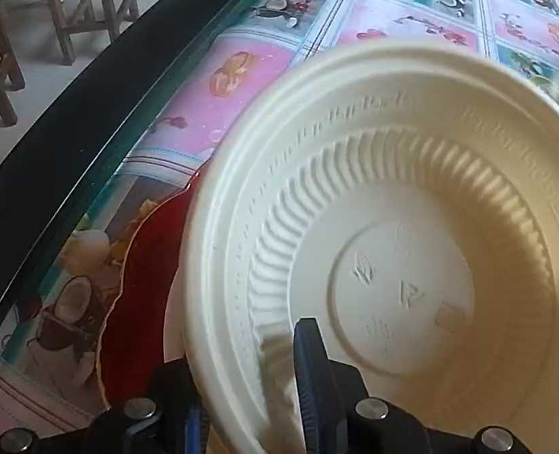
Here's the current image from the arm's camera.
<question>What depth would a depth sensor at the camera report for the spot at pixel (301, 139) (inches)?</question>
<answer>4.8 inches.</answer>
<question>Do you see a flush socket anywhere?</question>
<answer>No.</answer>
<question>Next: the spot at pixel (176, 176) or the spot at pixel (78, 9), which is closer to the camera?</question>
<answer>The spot at pixel (176, 176).</answer>
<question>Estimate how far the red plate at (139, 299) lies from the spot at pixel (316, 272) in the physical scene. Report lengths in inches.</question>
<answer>2.6 inches.</answer>
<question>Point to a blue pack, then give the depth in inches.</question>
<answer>This photo doesn't show any blue pack.</answer>
